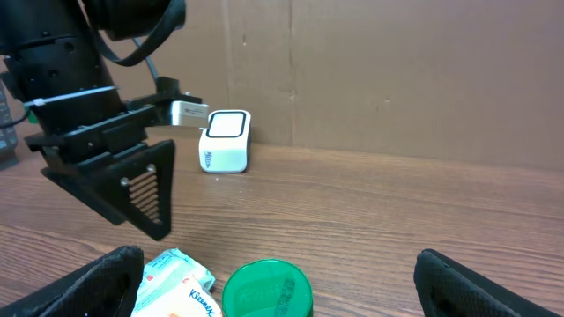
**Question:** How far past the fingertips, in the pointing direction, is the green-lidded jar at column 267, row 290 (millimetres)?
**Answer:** 77 millimetres.

